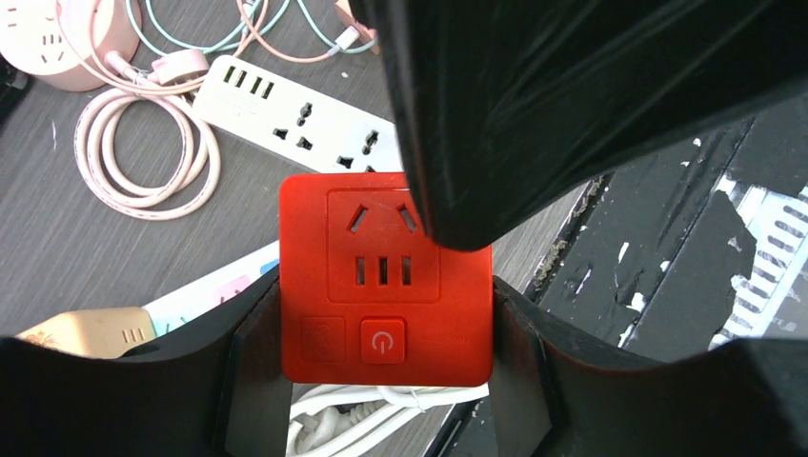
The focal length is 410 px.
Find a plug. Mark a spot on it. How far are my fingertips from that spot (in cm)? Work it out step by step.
Where the fingertips would meet: pixel (395, 280), depth ≈ 14.9 cm
Plug: pixel (388, 311), depth ≈ 11.2 cm
Forward = object depth - fingertip depth = 11.2 - 14.9 = -3.7 cm
Right of the fingertips ≈ -0.1 cm
Down from the fingertips ≈ 0.4 cm
Distance = sqrt(forward^2 + right^2 + down^2) = sqrt((-3.7)^2 + (-0.1)^2 + 0.4^2) = 3.7 cm
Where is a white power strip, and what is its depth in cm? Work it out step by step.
Location: (290, 119)
Opposite edges: (287, 159), (316, 91)
Apparent size = sqrt((316 - 287)^2 + (159 - 91)^2) = 74 px
Actual size ≈ 4.9 cm
Distance = focal length * actual size / apparent size = 410 * 4.9 / 74 = 27.1 cm
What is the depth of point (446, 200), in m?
0.069
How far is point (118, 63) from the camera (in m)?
0.306
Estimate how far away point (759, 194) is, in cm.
26.4
